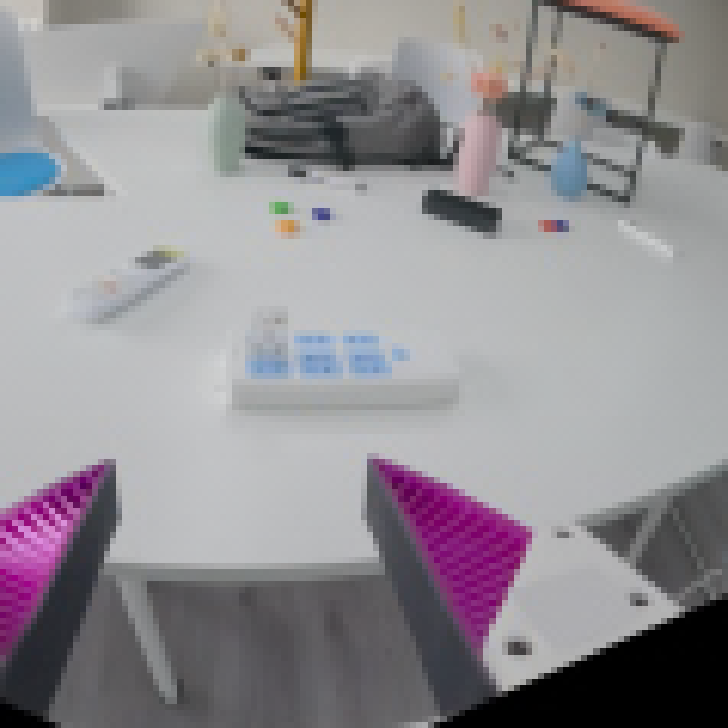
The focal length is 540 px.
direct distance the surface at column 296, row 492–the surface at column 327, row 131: 79.0 centimeters
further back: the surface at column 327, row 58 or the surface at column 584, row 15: the surface at column 327, row 58
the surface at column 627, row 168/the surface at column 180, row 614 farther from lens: the surface at column 627, row 168
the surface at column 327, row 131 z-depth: 97.1 centimeters
